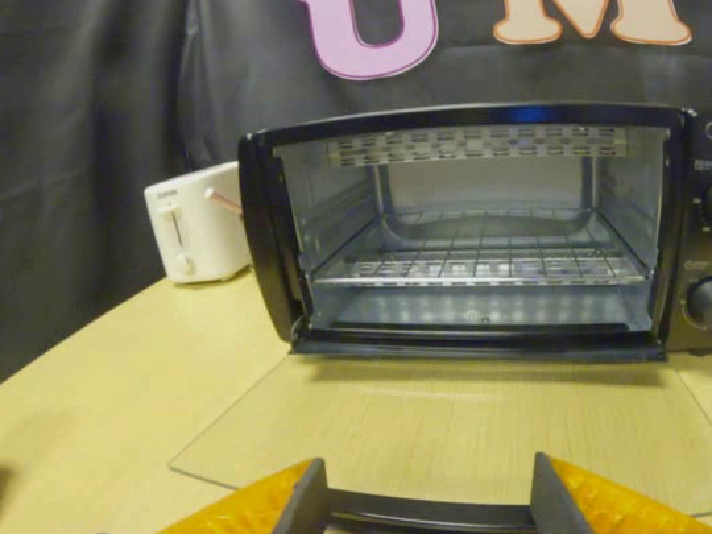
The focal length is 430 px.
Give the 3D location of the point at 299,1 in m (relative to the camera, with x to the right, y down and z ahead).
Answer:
(-0.144, -0.614, 0.714)

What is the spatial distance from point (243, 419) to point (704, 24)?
908 millimetres

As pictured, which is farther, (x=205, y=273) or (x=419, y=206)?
(x=205, y=273)

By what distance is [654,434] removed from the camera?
198mm

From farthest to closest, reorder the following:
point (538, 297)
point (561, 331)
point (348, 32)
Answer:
1. point (348, 32)
2. point (538, 297)
3. point (561, 331)

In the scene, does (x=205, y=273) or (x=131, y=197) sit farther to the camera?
(x=131, y=197)

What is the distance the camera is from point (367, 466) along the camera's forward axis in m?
0.233

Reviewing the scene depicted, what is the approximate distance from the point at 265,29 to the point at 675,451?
98.9 centimetres

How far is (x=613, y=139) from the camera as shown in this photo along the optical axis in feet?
0.742

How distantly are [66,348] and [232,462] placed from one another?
392mm

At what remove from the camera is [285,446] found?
0.261 metres

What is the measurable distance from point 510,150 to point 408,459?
0.231 meters

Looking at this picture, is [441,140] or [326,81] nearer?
[441,140]

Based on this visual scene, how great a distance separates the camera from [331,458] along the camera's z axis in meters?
0.245

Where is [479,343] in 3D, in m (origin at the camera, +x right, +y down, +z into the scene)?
(0.086, 0.061, 0.290)

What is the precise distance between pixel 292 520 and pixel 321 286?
239mm

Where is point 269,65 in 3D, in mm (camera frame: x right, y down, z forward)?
(-196, -476, 794)

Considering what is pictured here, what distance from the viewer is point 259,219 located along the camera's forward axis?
11.50 inches

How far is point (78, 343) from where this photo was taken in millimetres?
493

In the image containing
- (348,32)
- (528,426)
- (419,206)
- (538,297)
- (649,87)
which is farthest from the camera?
(348,32)

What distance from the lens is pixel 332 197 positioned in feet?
1.173

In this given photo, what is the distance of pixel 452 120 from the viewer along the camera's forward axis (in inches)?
9.46

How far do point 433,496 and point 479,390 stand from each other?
99 mm
